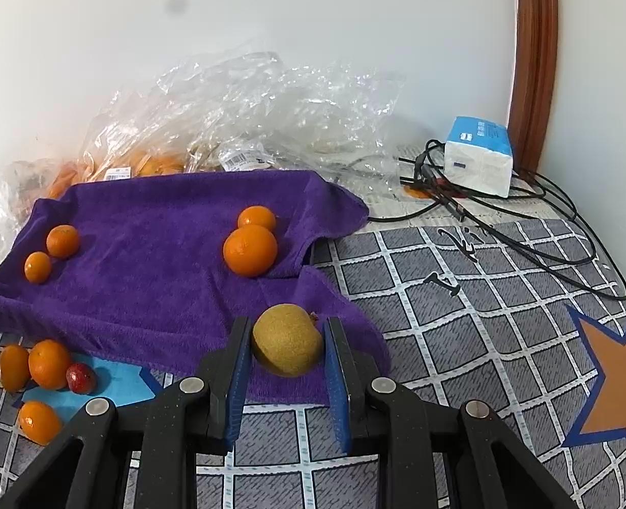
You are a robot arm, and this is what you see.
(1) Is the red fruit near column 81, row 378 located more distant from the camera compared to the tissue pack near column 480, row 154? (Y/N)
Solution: N.
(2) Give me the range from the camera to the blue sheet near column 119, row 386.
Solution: 17.2 centimetres or so.
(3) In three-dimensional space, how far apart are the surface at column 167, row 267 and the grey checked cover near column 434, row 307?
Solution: It comes to 21.9 centimetres.
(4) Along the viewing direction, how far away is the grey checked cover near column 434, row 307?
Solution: The depth is 21.1 centimetres.
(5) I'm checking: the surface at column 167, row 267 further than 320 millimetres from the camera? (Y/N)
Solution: N.
